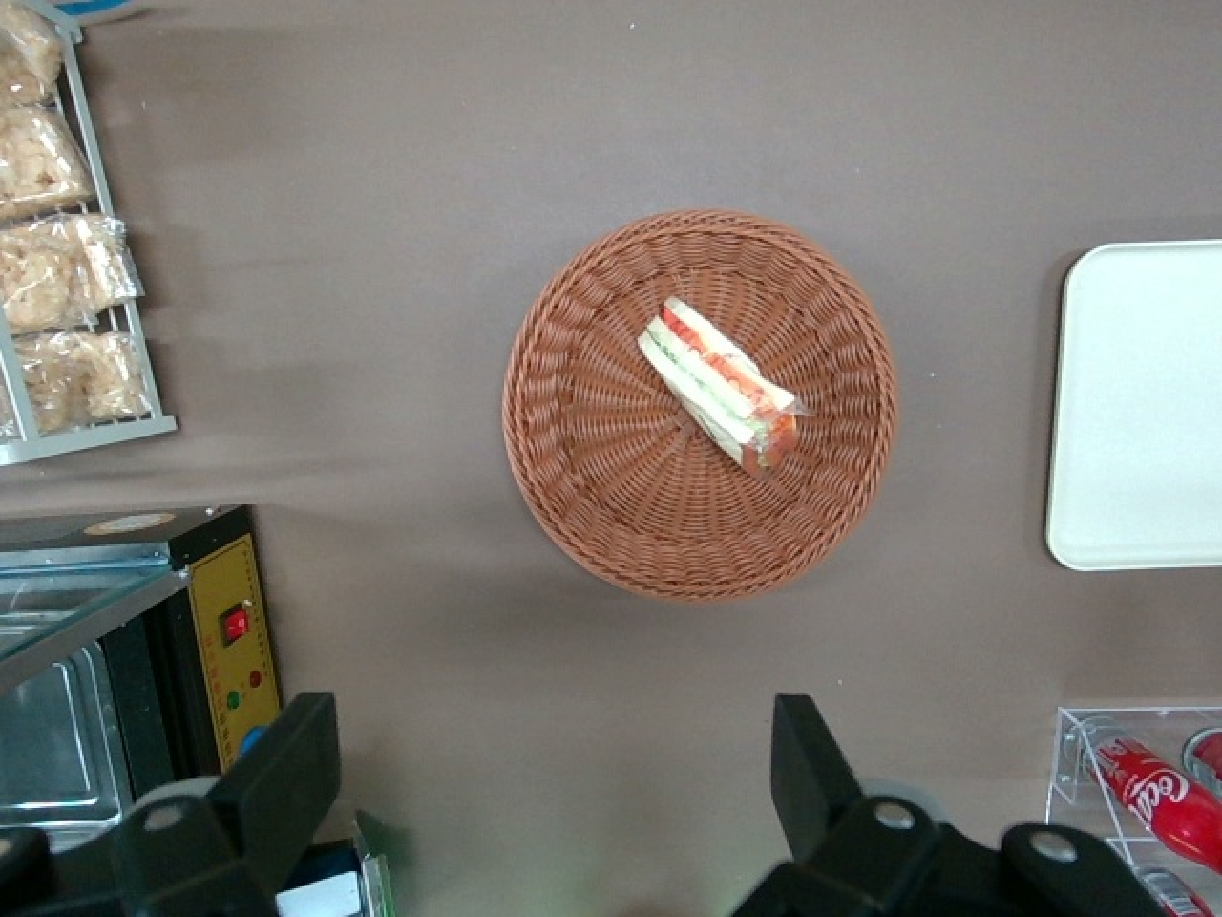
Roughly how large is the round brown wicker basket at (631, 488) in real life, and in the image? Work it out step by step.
Real size ≈ 28.9 cm
Opposite edges: (503, 405), (894, 405)
Apparent size = 894 - 503 = 391 px
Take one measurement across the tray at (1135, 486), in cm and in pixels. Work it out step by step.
Real size ≈ 26.6 cm
Opposite edges: (1134, 243), (1134, 568)
Apparent size = 568 - 243 = 325 px
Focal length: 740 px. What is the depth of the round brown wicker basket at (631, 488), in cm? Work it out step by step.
Distance from the camera = focal length * real size / apparent size = 740 * 28.9 / 391 = 54.7 cm
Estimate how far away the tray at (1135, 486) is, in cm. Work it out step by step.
Distance from the camera = focal length * real size / apparent size = 740 * 26.6 / 325 = 60.6 cm
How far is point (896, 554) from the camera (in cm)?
62.6
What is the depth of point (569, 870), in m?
0.684
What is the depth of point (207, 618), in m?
0.544
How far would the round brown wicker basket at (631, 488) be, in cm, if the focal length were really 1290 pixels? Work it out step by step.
Distance from the camera = focal length * real size / apparent size = 1290 * 28.9 / 391 = 95.3 cm
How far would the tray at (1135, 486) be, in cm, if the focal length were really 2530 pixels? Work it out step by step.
Distance from the camera = focal length * real size / apparent size = 2530 * 26.6 / 325 = 207.1 cm
